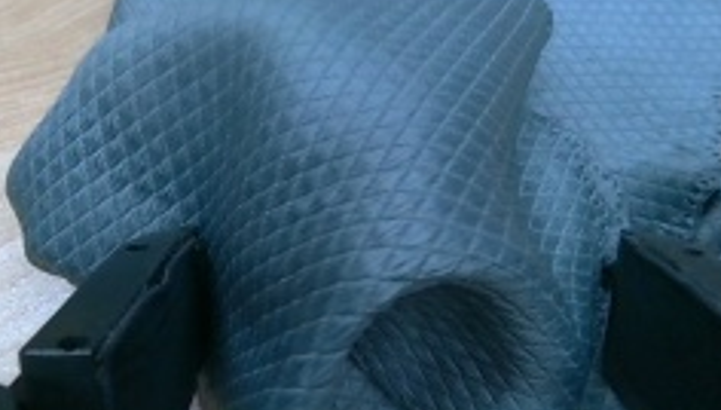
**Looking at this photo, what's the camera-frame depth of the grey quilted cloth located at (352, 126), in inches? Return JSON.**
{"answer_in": 3}

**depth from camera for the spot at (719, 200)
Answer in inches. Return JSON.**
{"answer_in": 4}

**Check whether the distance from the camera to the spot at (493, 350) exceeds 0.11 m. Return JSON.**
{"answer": false}

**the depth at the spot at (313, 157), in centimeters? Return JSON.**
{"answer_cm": 8}

